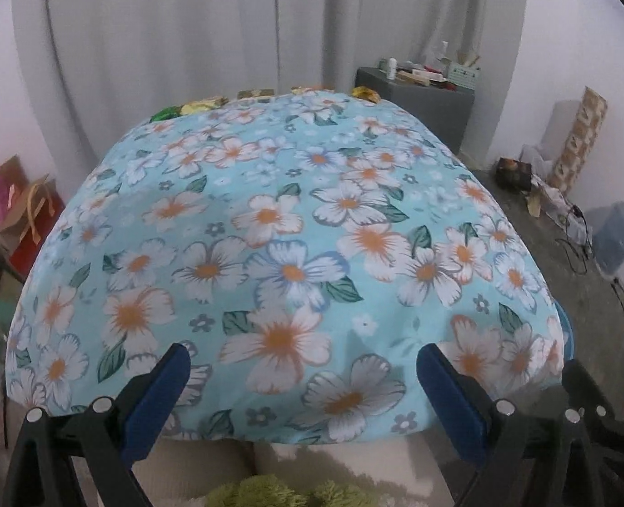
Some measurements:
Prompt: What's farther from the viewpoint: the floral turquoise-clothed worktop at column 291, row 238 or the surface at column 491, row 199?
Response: The surface at column 491, row 199.

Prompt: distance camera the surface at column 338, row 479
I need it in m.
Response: 0.163 metres.

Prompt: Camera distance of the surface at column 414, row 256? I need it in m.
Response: 0.221 metres.

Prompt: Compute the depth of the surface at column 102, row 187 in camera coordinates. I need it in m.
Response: 0.304 metres.

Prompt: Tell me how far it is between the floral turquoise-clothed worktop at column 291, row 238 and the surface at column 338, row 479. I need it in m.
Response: 0.202 metres.

